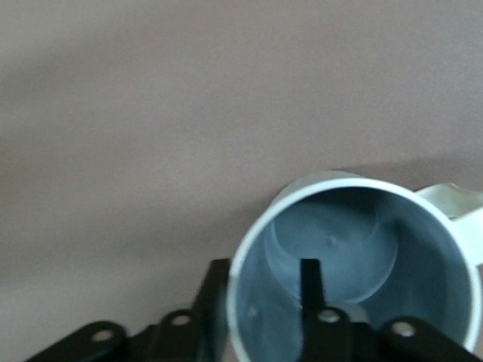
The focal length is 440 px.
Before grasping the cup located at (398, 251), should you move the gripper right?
Yes

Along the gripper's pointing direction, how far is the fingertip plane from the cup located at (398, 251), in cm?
Close to 5cm.

